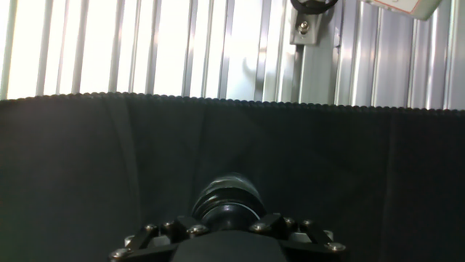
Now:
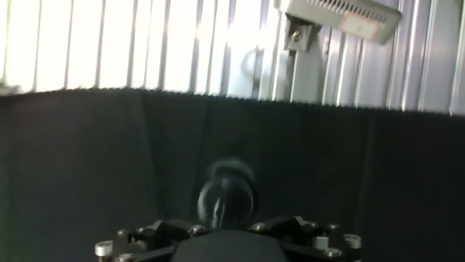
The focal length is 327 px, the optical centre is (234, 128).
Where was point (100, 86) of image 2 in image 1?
[81, 92]
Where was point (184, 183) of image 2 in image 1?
[179, 201]
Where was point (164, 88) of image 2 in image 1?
[154, 92]
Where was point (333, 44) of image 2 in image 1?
[345, 39]
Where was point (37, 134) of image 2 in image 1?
[8, 149]
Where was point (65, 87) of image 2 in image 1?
[40, 95]
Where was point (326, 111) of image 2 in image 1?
[340, 114]
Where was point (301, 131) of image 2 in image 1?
[313, 137]
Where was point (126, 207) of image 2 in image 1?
[113, 232]
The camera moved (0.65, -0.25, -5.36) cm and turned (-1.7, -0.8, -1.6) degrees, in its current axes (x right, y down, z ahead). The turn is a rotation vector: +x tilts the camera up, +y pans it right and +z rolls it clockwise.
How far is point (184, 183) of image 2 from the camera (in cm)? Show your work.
Same point in image 1: (179, 201)
Lens distortion: small
With the camera's turn undone = (179, 201) rotated by (1.7, 0.8, 1.6) degrees = (182, 189)
Shift in y = 189 - 183 = 6 px, too small to triangulate
Depth ≈ 41.3 cm
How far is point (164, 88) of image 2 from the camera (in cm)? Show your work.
Same point in image 1: (154, 92)
Lens distortion: small
With the camera's turn undone = (154, 92) rotated by (1.7, 0.8, 1.6) degrees = (160, 80)
Shift in y = 80 - 88 = -8 px, too small to triangulate
Depth ≈ 40.9 cm
